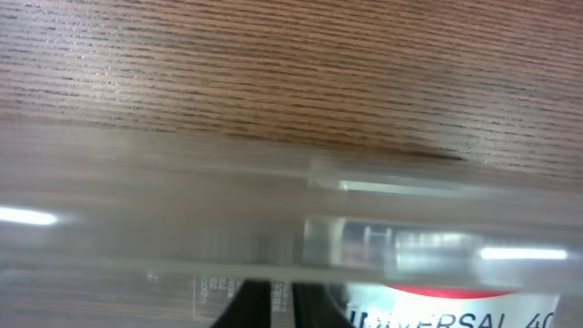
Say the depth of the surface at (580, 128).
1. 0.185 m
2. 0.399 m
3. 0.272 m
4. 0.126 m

4.

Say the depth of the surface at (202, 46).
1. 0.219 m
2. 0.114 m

2.

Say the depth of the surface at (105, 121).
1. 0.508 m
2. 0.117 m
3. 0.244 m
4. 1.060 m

2.

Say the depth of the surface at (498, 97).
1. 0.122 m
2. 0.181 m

1.

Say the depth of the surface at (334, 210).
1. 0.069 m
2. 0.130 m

2.

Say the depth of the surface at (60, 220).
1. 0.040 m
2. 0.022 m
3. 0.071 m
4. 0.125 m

4.

